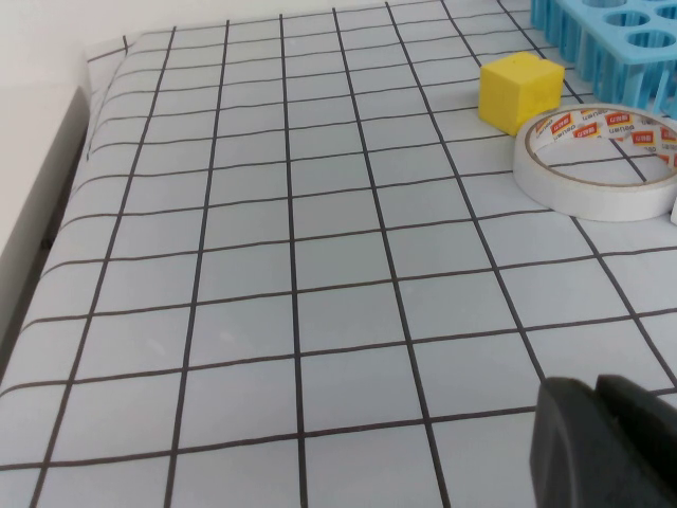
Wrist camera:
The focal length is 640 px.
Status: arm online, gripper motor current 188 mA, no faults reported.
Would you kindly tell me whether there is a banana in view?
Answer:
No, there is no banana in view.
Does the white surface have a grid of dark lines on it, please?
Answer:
Yes, it does.
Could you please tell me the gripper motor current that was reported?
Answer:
The reported gripper motor current is 188 mA.
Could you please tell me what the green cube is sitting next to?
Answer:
The cube is actually yellow, and it sits next to a roll of tape.
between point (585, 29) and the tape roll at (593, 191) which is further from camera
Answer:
Point (585, 29)
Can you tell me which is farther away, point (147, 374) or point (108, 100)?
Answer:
Point (108, 100)
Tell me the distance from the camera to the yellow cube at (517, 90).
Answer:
Approximately 15.3 in
